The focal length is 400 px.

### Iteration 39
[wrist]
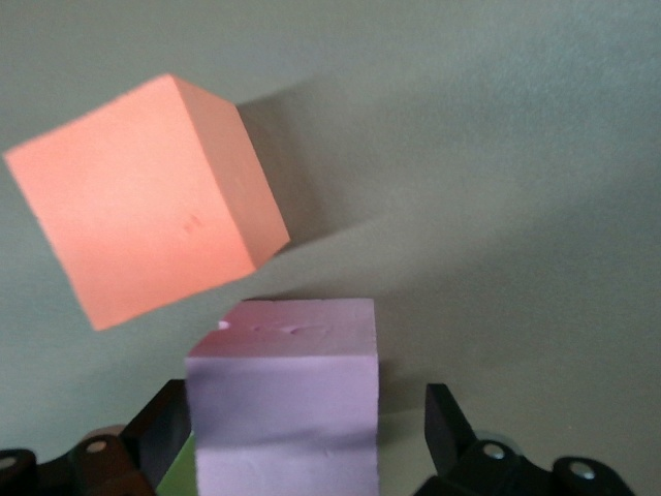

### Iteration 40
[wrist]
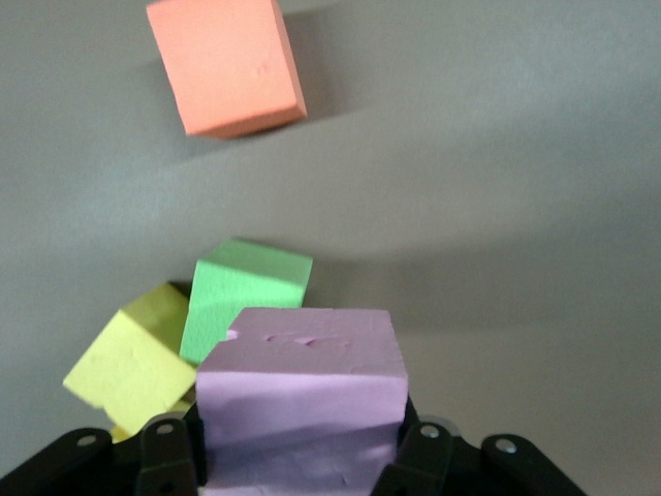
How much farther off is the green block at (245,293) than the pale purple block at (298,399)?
Roughly 0.102 m.
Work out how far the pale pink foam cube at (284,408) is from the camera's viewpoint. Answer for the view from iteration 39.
Roughly 0.126 m.
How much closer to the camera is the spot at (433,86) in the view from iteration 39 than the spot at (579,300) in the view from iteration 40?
0.111 m.
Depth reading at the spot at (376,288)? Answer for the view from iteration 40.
Roughly 0.277 m.
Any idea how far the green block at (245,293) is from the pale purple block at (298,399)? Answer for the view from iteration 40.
Roughly 0.110 m.
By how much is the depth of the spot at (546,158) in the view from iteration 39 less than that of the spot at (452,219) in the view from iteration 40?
0.102 m.
